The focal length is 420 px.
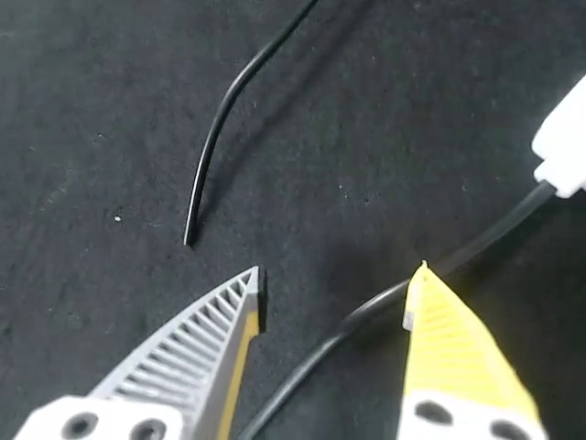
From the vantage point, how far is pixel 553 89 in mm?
140

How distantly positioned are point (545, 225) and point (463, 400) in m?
0.081

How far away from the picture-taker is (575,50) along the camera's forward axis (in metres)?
0.140

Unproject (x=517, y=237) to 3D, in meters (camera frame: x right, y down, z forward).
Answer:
(0.075, 0.007, 0.134)

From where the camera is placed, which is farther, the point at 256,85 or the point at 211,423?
the point at 256,85

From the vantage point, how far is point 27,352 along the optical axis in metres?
0.183

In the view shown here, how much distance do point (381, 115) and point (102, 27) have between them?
0.149 metres

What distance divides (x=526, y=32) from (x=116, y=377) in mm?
166

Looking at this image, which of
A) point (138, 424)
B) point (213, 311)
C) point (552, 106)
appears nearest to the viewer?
point (138, 424)

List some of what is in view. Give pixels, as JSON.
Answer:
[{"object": "black cable", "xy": [323, 350]}]

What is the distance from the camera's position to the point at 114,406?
0.074 metres

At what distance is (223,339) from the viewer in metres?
0.097

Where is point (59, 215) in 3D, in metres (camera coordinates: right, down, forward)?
(-0.103, 0.000, 0.192)

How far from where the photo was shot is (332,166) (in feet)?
0.518

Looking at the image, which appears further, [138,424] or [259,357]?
[259,357]

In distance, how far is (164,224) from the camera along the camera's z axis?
0.574 ft

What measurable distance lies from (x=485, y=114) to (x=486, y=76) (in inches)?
0.56

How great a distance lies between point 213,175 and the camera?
0.566 feet
